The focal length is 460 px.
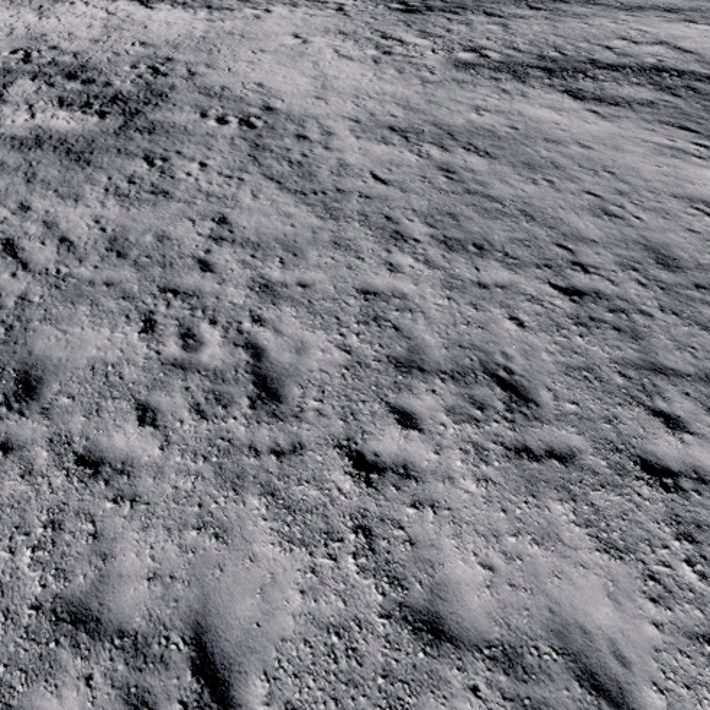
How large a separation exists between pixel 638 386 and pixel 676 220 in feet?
20.5

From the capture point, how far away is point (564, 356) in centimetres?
828

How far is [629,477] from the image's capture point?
21.6ft

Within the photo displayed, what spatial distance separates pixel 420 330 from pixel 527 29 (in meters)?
25.9

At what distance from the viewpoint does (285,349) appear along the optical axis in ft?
27.5

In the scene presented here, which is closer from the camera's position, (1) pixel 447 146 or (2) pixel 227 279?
(2) pixel 227 279

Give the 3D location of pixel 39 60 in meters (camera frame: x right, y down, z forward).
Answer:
(-15.27, -14.23, 22.44)

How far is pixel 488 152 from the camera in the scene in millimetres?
14530

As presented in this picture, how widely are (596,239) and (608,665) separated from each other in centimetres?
902

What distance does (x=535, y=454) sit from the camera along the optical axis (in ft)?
22.4

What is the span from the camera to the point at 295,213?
11.9 metres

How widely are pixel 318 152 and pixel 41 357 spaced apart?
10.1m

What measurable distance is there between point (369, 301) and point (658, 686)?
23.1 feet

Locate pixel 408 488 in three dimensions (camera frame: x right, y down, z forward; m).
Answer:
(0.74, 1.87, 6.43)

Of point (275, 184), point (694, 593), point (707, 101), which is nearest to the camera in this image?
point (694, 593)

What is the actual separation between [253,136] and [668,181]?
12.5m

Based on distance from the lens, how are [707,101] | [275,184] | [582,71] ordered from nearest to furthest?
[275,184] < [707,101] < [582,71]

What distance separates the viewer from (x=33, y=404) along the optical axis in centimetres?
745

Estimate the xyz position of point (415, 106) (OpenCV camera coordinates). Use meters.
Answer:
(2.22, -9.20, 17.51)

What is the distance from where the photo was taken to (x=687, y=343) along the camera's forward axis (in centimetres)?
853

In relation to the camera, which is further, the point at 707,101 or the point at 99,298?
the point at 707,101

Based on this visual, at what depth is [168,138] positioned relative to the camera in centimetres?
1545

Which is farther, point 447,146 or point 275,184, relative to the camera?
point 447,146
